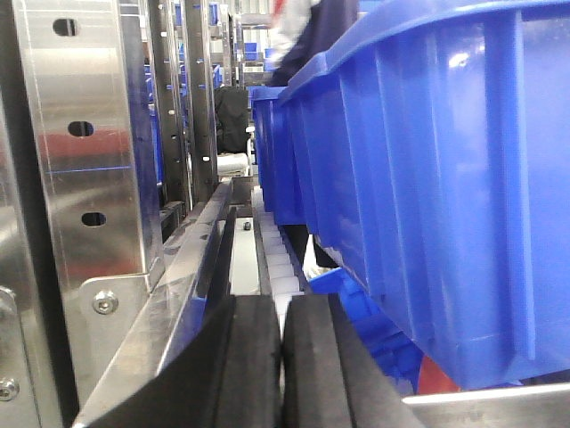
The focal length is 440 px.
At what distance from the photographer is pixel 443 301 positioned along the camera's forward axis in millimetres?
201

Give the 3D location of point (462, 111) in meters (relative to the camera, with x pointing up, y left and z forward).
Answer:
(0.033, -0.074, 0.175)

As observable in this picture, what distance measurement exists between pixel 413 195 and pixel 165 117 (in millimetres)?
709

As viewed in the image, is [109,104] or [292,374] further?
[109,104]

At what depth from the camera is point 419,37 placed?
0.174 m

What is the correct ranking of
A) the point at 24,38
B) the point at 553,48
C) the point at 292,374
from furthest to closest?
the point at 24,38
the point at 553,48
the point at 292,374

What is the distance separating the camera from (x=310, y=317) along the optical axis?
96 millimetres

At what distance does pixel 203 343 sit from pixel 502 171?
0.483 ft

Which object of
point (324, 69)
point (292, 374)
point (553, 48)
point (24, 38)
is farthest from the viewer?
point (324, 69)

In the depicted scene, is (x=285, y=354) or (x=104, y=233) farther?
(x=104, y=233)

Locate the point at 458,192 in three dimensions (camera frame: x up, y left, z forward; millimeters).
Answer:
(1, -76, 183)

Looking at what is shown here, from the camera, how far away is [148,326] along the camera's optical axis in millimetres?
226

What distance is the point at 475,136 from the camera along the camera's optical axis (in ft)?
0.586

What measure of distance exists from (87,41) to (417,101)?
161 mm

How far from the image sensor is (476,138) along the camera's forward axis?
0.179 m

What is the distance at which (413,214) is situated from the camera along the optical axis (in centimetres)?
21.1

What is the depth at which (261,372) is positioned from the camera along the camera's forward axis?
0.077m

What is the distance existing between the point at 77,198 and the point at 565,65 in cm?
23.5

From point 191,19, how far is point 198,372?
36.85 inches

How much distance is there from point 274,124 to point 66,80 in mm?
326

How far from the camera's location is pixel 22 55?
21.5 cm

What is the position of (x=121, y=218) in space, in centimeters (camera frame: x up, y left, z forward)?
(-1.4, 8.6, 24.7)

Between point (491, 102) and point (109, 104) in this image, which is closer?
point (491, 102)
